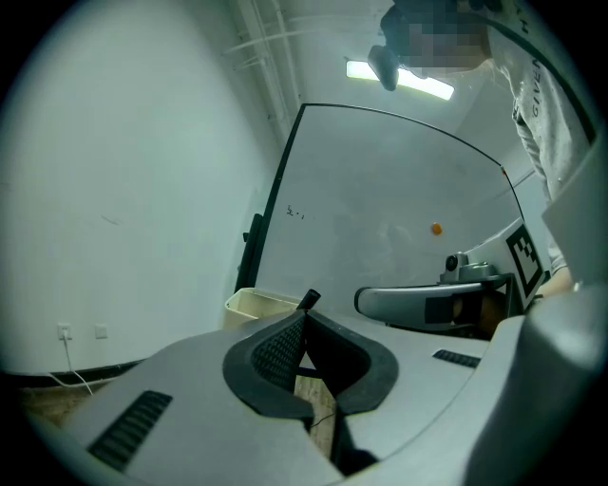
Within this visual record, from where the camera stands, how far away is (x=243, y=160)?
5.903ft

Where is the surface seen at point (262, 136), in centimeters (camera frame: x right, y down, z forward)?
(-71.1, -185.3, 211.9)

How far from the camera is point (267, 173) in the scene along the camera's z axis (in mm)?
2497

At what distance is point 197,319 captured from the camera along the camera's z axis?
4.227 ft

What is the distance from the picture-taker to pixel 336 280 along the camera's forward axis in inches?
11.78

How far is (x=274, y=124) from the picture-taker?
2274mm

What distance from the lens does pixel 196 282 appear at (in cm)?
129.4

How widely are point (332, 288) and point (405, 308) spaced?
214 millimetres

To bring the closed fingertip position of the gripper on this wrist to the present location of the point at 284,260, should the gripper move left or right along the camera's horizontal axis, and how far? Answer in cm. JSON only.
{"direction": "left", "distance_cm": 5.0}

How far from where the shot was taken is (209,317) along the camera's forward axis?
146.9 centimetres

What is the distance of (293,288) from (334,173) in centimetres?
32.4

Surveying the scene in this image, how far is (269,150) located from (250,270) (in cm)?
284.3

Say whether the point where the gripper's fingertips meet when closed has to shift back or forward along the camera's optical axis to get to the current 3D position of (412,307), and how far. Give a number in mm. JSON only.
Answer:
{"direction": "back", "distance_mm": 26}

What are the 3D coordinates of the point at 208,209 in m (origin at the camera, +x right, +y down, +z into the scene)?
(-1.035, -0.359, 1.380)

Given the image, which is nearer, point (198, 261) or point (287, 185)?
point (287, 185)

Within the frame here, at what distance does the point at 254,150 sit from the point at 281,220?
7.476ft

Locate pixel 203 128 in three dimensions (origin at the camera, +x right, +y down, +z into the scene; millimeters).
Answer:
(-1014, -1159, 1053)

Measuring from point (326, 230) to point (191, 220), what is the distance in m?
1.450

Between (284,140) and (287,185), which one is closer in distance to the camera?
(287,185)

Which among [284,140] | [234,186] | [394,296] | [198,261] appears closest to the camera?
[394,296]

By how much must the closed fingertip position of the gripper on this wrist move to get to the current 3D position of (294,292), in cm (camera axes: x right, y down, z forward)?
(-2.8, 5.6, 18.7)

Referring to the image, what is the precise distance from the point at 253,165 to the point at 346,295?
236.5cm

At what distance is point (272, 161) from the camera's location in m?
2.592

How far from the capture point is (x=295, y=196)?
0.361 meters

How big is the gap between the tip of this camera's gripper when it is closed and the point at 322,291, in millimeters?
195

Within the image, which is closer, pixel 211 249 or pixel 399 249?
pixel 399 249

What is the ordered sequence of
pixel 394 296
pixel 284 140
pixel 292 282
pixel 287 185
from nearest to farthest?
pixel 394 296
pixel 292 282
pixel 287 185
pixel 284 140
